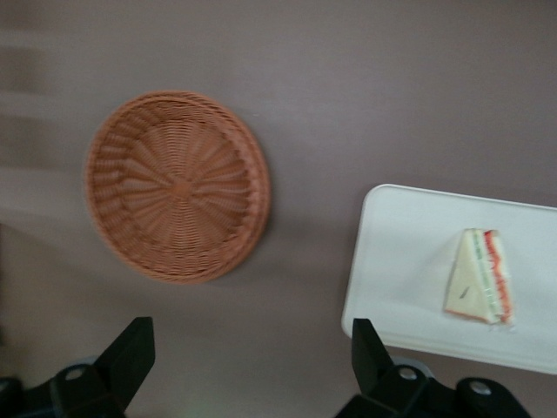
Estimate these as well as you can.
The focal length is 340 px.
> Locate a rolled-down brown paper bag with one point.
Not visible.
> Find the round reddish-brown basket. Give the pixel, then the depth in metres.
(x=177, y=185), 0.550 m
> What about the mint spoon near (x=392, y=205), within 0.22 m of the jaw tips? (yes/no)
Can't see any mint spoon.
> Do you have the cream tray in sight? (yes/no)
Yes.
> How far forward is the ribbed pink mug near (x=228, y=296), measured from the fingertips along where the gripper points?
Can't see any ribbed pink mug.
